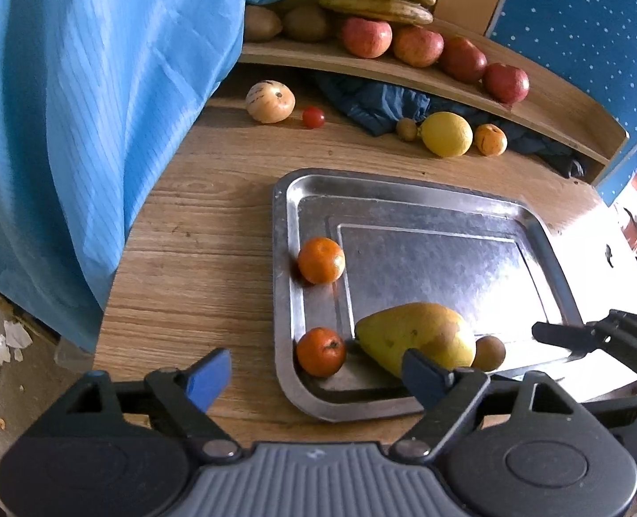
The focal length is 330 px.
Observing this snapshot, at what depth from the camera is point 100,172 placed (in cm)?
16.9

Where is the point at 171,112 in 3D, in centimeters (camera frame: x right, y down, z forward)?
(-12.5, -12.7, 24.2)

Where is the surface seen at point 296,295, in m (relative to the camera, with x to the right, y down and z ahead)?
(-0.015, 0.025, 0.219)

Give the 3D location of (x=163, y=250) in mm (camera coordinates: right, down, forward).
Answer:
(-115, -7, 225)

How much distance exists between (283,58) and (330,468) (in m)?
0.376

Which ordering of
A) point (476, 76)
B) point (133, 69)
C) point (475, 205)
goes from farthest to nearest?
1. point (476, 76)
2. point (475, 205)
3. point (133, 69)

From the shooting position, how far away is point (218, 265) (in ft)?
0.743

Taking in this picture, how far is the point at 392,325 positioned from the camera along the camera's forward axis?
0.596ft

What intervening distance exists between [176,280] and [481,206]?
297 millimetres

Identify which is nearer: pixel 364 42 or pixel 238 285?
pixel 238 285

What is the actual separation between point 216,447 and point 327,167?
283 mm

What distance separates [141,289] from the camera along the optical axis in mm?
204

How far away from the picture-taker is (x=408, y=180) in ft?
0.975

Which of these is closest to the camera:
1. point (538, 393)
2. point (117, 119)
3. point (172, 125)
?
point (538, 393)

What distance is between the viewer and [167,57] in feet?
0.752

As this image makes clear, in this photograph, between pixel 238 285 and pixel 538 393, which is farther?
pixel 238 285

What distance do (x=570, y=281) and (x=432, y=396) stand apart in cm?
28.7

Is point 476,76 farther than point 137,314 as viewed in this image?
Yes

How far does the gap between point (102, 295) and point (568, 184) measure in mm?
641

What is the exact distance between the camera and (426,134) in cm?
34.5

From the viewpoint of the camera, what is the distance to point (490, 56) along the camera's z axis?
0.384m

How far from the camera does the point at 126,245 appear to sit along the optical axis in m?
0.221

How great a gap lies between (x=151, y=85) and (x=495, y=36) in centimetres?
48.5
